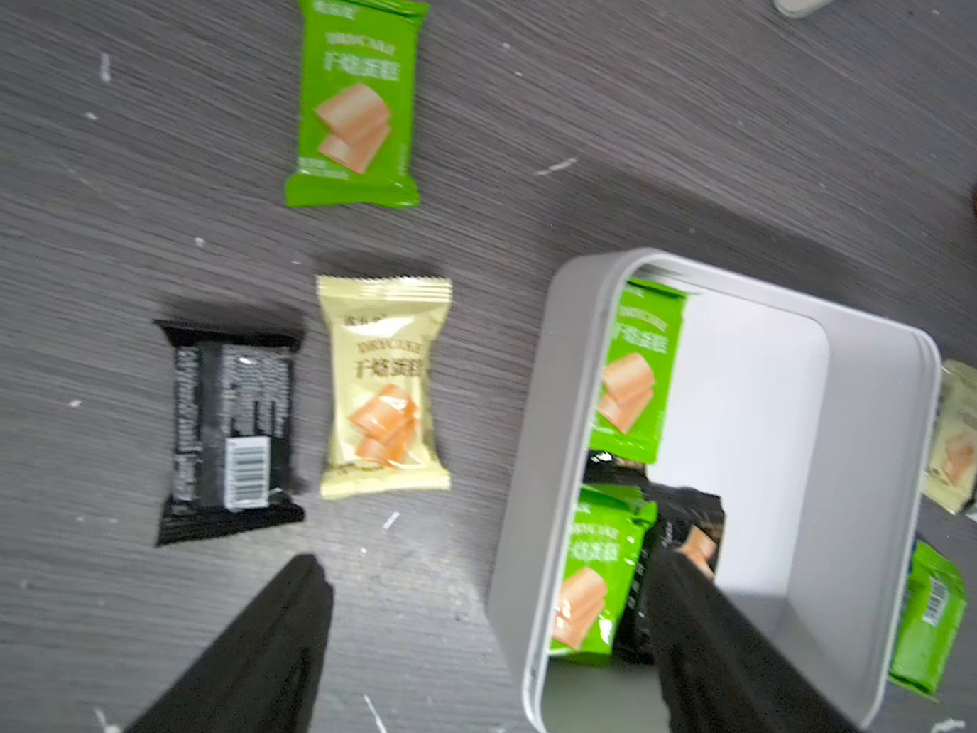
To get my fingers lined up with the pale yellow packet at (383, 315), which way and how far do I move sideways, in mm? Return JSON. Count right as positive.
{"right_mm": -37}
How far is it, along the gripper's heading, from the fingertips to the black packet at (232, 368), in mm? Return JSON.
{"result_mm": 95}
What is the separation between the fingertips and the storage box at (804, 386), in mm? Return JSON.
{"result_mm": 264}
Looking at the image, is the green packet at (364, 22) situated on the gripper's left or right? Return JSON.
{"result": "left"}
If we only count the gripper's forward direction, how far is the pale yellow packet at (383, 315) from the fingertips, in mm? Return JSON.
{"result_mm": 116}
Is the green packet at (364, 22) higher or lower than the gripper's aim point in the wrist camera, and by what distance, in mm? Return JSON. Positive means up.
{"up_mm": 101}
